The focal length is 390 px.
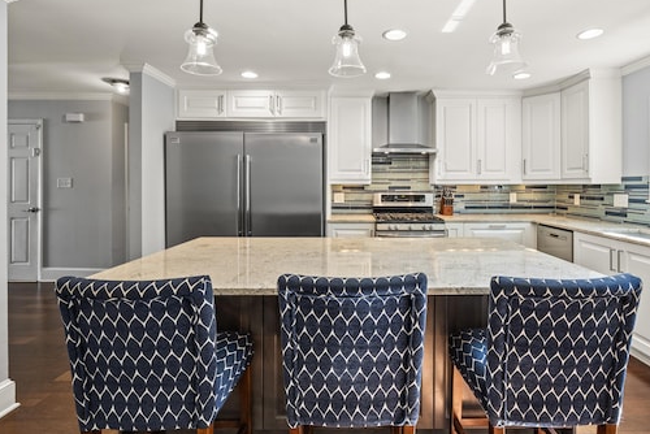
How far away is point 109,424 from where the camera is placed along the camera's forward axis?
1.31 metres

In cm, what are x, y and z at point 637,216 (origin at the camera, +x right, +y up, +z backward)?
(269, 1, -309)

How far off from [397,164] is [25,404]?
3.69 meters

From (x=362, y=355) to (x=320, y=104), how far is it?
3.17 metres

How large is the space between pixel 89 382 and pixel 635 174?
3975 millimetres

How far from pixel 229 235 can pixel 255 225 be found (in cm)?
26

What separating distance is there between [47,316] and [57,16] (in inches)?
103

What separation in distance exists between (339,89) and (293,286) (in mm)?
3249

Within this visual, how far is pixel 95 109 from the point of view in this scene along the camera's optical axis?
15.8 ft

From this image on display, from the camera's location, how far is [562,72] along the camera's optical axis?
3307 mm

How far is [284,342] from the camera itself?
123cm

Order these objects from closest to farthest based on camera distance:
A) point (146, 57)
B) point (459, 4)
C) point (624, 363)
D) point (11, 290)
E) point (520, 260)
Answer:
point (624, 363), point (520, 260), point (459, 4), point (146, 57), point (11, 290)

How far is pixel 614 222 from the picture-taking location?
3358 millimetres

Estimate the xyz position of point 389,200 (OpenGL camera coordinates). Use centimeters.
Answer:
(77, 20, -446)

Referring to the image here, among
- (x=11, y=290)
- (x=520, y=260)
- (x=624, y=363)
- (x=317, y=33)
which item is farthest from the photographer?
(x=11, y=290)

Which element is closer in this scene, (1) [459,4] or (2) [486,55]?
(1) [459,4]

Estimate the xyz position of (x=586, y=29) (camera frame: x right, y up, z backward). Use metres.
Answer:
(1.77, 1.27, -2.40)

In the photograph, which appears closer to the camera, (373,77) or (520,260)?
(520,260)

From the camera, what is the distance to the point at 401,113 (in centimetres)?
418

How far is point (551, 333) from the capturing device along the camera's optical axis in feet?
3.73

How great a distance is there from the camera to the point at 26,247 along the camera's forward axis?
4938mm

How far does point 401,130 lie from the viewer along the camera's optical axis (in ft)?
13.7

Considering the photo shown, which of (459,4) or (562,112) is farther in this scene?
(562,112)
